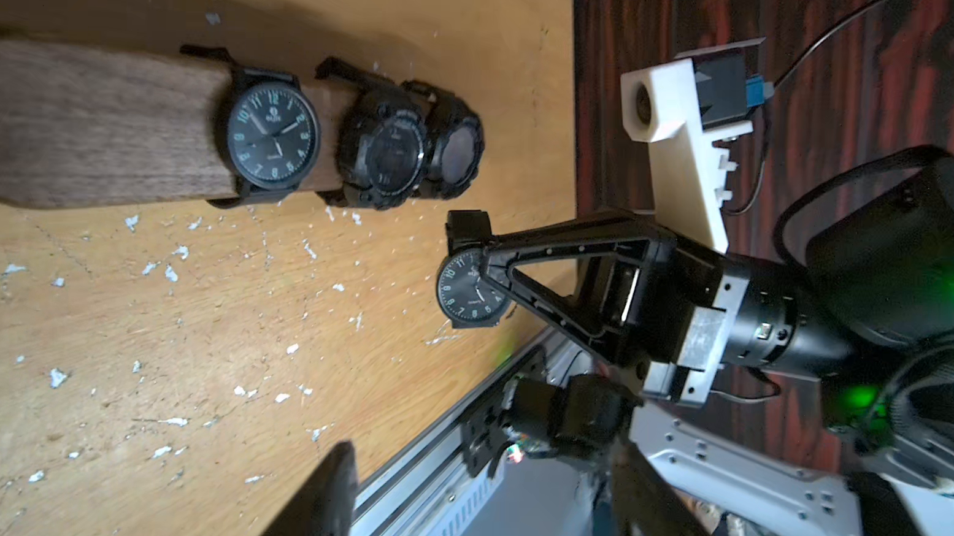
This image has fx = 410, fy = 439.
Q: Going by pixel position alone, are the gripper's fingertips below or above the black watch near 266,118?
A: In the shot, the gripper's fingertips are below the black watch near 266,118.
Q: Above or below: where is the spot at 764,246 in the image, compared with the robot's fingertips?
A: The spot at 764,246 appears above the robot's fingertips in the image.
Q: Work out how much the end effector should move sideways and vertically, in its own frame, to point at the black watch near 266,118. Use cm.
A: In the tool frame, pointing the fingers straight at the black watch near 266,118 calls for a shift of 8.2 centimetres left and 5.0 centimetres up.
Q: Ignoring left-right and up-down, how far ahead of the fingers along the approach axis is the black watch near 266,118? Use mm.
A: That'd be 101 millimetres.
